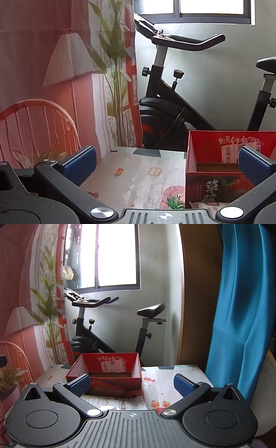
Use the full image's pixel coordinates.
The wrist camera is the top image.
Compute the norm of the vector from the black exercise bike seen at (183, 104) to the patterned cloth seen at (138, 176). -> About 59.5 centimetres, straight-line.
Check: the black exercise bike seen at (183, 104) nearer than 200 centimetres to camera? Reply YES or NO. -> YES
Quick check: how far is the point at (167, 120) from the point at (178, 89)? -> About 32.7 centimetres, straight-line.
